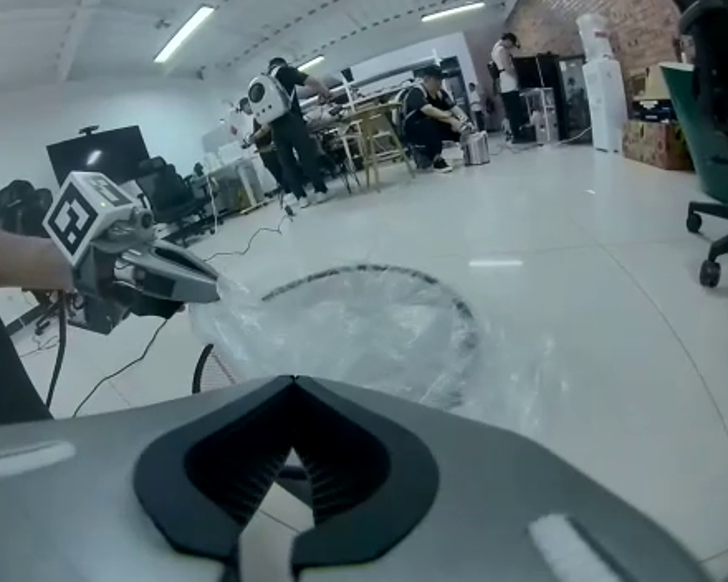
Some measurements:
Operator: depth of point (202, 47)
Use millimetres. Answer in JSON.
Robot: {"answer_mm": 2242}
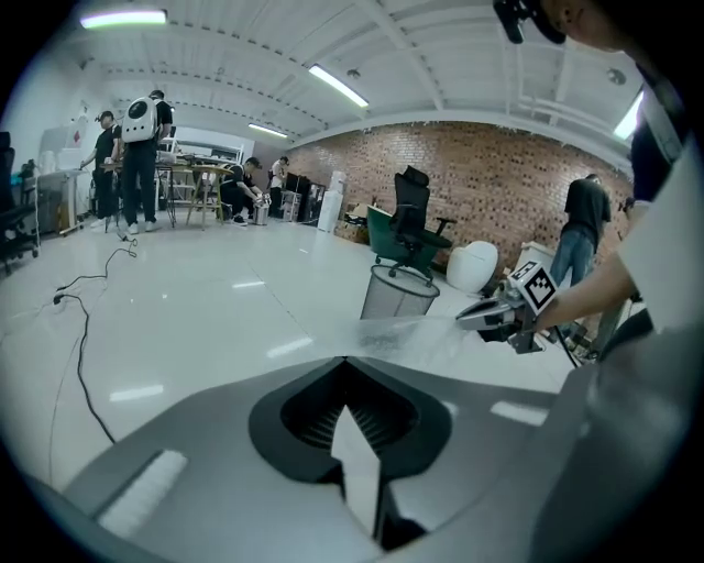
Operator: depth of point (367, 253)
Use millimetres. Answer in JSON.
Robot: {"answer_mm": 2231}
